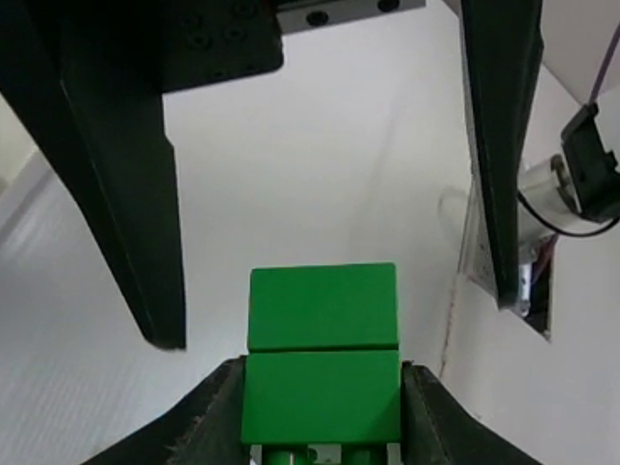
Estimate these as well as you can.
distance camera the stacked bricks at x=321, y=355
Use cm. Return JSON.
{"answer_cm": 13.1}
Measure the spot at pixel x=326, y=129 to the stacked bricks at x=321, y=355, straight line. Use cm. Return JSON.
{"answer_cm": 42.7}
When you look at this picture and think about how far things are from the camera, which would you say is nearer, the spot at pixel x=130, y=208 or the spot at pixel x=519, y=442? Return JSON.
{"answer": "spot at pixel x=130, y=208"}
